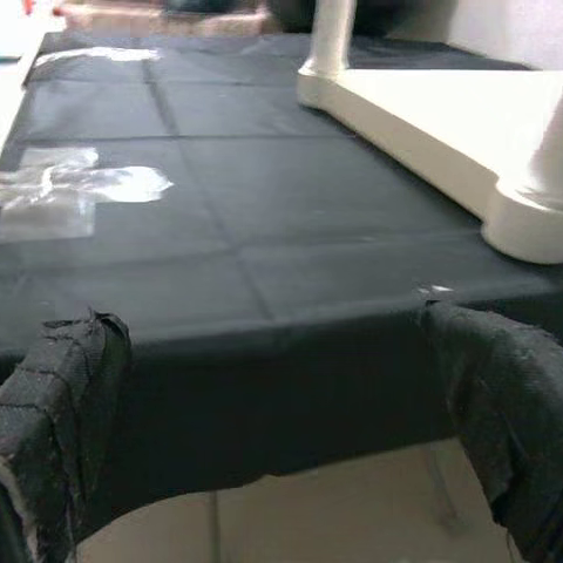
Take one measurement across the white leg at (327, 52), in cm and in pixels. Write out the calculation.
Real size ≈ 3.9 cm
Edges: (311, 48), (347, 57)
Size in pixels = √((347 − 311)² + (57 − 48)²) = 37 px
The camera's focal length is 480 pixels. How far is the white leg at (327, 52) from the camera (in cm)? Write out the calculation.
Depth = focal length × real size / size in pixels = 480 × 3.9 / 37 = 50.6 cm
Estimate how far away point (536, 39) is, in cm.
83.2
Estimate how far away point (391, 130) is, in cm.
40.7
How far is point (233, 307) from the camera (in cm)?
21.9
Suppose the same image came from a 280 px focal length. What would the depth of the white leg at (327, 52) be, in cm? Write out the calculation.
Depth = focal length × real size / size in pixels = 280 × 3.9 / 37 = 29.5 cm
